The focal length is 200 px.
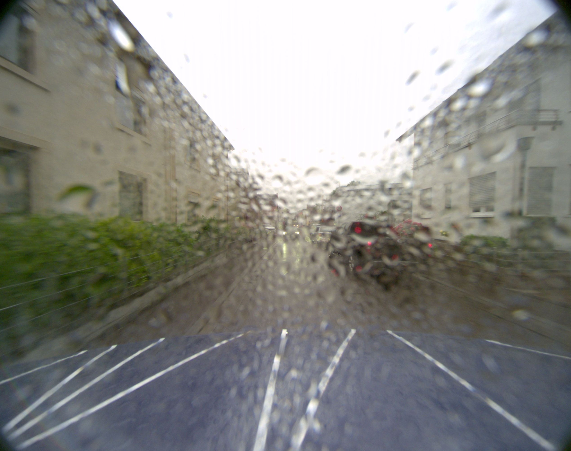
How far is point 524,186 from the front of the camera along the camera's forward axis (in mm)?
6011

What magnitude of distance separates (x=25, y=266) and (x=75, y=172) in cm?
319

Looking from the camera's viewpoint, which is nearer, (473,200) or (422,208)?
(473,200)

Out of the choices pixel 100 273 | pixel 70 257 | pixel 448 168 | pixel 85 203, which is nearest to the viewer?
pixel 70 257

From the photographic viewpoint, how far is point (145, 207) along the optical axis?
6.48 m

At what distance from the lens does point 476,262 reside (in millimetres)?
6277

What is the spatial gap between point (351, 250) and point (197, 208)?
7.43 m

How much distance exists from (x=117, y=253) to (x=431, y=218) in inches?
471

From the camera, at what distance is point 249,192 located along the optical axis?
18728 mm

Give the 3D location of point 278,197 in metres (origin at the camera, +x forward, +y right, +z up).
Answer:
(46.45, -1.71, 6.44)

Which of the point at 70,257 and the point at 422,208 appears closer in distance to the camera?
the point at 70,257

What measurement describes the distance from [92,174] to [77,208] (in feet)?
2.89

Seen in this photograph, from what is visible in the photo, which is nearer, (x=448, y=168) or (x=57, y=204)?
(x=57, y=204)

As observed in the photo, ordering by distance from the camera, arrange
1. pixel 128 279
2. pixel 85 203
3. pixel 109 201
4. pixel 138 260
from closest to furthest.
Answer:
pixel 128 279
pixel 138 260
pixel 85 203
pixel 109 201

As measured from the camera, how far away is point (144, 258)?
12.9 feet

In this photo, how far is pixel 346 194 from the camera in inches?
1155

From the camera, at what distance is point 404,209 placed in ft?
44.6

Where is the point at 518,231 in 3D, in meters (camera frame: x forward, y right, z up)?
(6.11, 6.93, -0.17)

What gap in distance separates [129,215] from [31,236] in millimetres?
4365

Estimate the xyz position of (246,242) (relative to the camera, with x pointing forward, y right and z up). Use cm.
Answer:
(1202, -232, -101)

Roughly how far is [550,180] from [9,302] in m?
11.5

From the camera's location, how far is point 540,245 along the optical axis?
17.2 feet

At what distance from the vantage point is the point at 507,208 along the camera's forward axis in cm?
627
